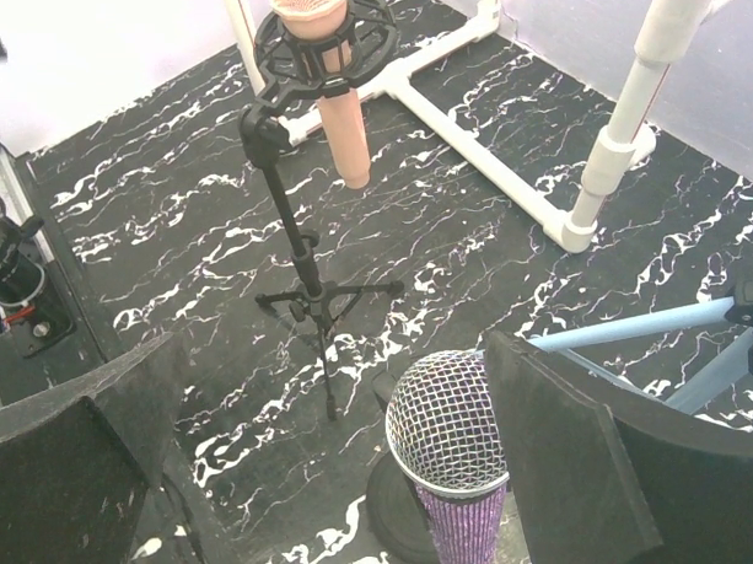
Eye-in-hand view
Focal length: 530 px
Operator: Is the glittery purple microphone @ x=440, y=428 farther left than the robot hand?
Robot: No
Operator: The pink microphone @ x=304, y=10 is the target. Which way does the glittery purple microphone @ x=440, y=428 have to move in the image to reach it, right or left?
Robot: Left
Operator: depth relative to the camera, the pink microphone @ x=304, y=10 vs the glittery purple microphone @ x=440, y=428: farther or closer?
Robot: Farther
